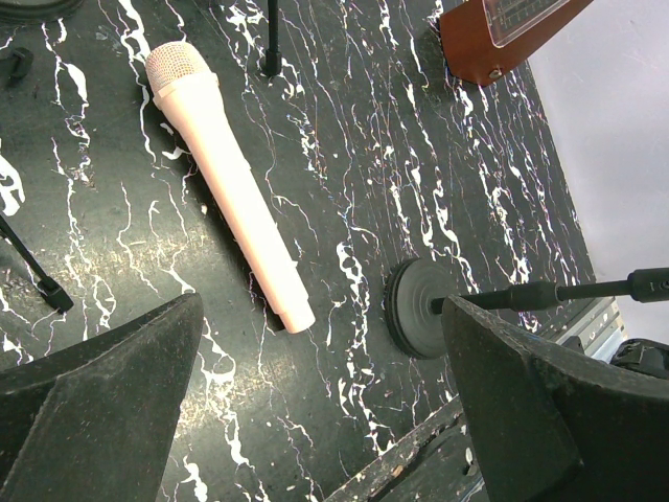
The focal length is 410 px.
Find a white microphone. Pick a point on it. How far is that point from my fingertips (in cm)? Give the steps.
Where the fingertips would meet: at (321, 304), depth ≈ 14.9 cm
White microphone: at (184, 86), depth ≈ 28.3 cm
Ahead = object depth - fingertip depth = 28.3 - 14.9 = 13.4 cm
Right of the fingertips ≈ -9.7 cm
Down from the fingertips ≈ -13.5 cm
Straight-line distance = √(ahead² + right² + down²) = √(13.4² + (-9.7)² + (-13.5)²) = 21.4 cm
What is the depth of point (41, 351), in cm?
24.3
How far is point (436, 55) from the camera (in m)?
0.565
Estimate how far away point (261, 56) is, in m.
0.383
